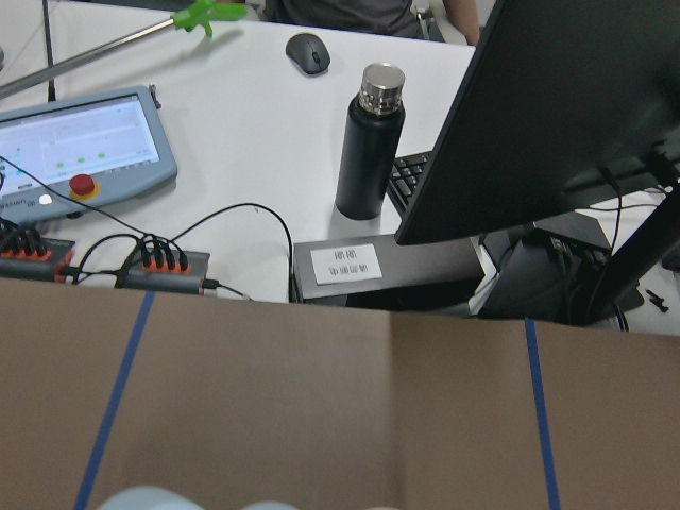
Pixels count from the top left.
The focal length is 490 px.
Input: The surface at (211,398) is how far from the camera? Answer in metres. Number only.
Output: 0.451
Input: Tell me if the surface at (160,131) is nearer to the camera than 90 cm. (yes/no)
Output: yes
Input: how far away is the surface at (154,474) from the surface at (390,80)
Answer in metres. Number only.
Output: 0.456
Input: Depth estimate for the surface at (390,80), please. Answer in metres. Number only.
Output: 0.550
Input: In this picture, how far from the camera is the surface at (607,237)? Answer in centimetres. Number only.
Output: 73.8
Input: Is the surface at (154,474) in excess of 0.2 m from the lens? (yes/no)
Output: yes
